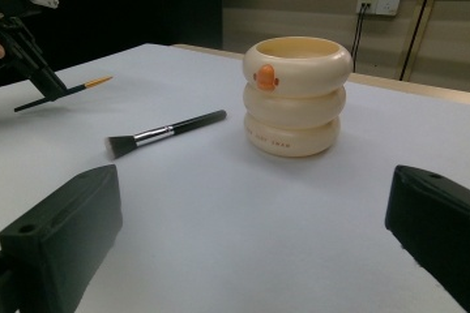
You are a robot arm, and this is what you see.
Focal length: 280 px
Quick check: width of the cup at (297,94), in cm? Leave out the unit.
9.7

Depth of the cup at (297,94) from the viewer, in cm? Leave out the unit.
24.5

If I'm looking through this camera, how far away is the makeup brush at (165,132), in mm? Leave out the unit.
329

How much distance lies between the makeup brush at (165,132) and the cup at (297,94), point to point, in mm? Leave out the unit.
159

